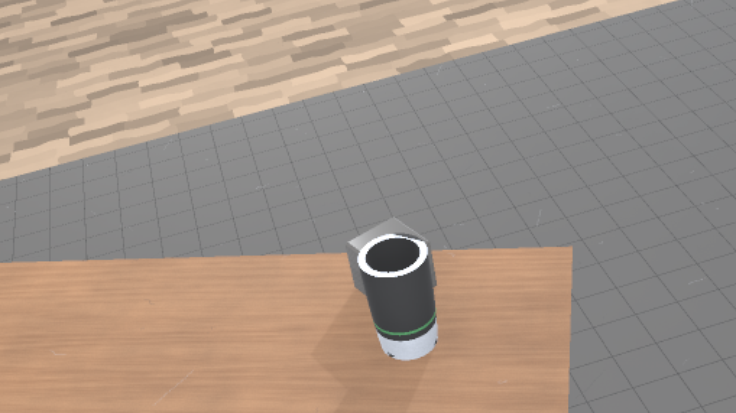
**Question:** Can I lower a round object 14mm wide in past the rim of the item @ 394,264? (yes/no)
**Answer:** yes

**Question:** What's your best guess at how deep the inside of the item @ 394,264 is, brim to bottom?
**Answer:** 43mm

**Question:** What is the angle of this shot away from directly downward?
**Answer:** 55 deg

